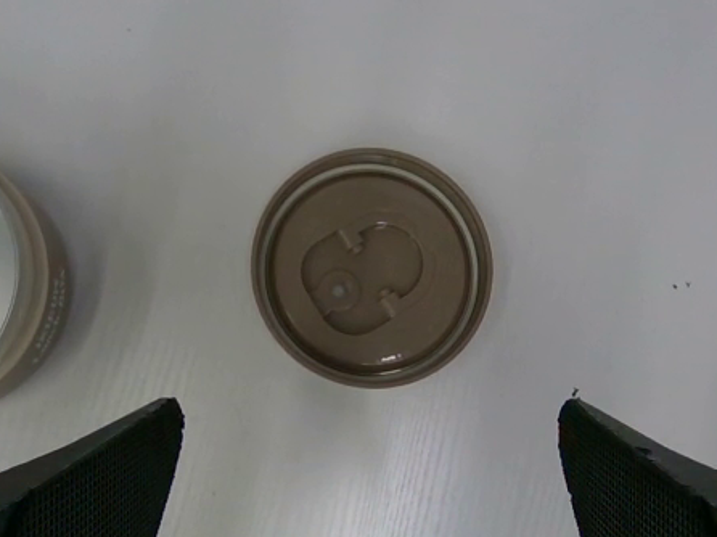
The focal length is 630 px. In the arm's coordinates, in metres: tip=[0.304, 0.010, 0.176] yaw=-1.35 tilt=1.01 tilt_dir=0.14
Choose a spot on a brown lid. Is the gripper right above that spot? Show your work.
Brown lid: at (372, 256)
Going straight down, the gripper lands at: (324, 412)
Offset right in the image ≈ 0.021 m
Offset up in the image ≈ 0.076 m
Image right, in the arm's axes = (cos(yaw), sin(yaw)) = (cos(-1.35), sin(-1.35)) = (0.219, -0.976)
Image up, in the arm's axes = (-sin(yaw), cos(yaw)) = (0.976, 0.219)
Move = offset right × image right + offset up × image up = 0.021 × (0.219, -0.976) + 0.076 × (0.976, 0.219) = (0.079, -0.004) m
Goal = tip + move = (0.304, 0.010) + (0.079, -0.004) = (0.383, 0.006) m
Distance to move = √(0.079² + (-0.004)²) = 0.079 m
Lined up (within 0.02 m)? 0.079 ≥ 0.02, so no
